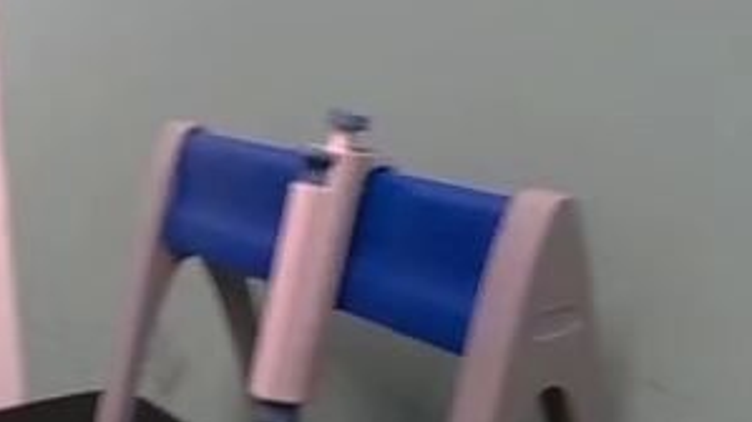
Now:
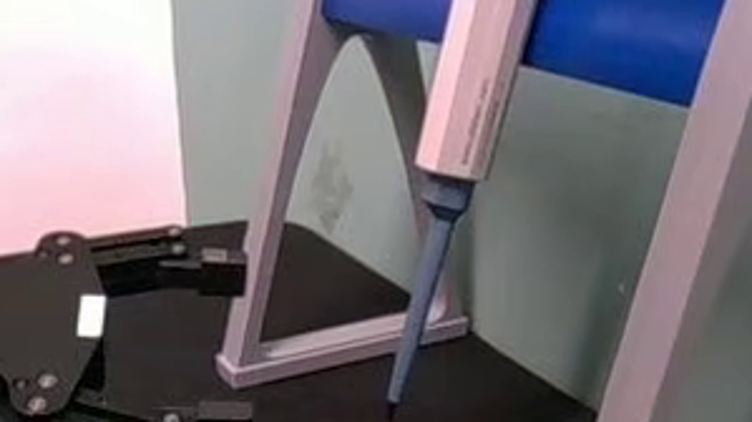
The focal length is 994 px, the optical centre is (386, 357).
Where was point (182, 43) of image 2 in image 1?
[17, 220]
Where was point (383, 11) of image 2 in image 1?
[216, 247]
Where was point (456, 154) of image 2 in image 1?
[284, 383]
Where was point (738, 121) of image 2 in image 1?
[499, 374]
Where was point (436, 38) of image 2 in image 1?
[263, 278]
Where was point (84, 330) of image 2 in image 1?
out of view
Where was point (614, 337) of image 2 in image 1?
out of view
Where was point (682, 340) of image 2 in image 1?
out of view
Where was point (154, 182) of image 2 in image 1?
out of view
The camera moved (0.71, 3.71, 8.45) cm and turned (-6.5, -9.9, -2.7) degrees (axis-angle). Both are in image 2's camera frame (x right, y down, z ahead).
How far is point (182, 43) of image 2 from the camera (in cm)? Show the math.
Same point in image 1: (17, 220)
Lens distortion: small
Corrected for the turn = (17, 220) rotated by (6.5, 9.9, 2.7) degrees = (206, 99)
Shift in y = 99 − 43 = 56 px
Pixels from centre = 99 − 357 = -258 px
Depth = (focal length × move down − pixels from centre × move ahead) ÷ shift = (994 × 3.71 − (-258) × 8.45) ÷ 56 = (3687.74 − (-2180.1)) ÷ 56 = 5867.84 ÷ 56 = 104.8 cm
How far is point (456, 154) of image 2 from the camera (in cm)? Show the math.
Same point in image 1: (284, 383)
Lens distortion: small
Corrected for the turn = (284, 383) rotated by (6.5, 9.9, 2.7) degrees = (458, 269)
Shift in y = 269 − 154 = 115 px
Pixels from centre = 269 − 357 = -88 px
Depth = (focal length × move down − pixels from centre × move ahead) ÷ shift = (994 × 3.71 − (-88) × 8.45) ÷ 115 = (3687.74 − (-743.6)) ÷ 115 = 4431.34 ÷ 115 = 38.5 cm
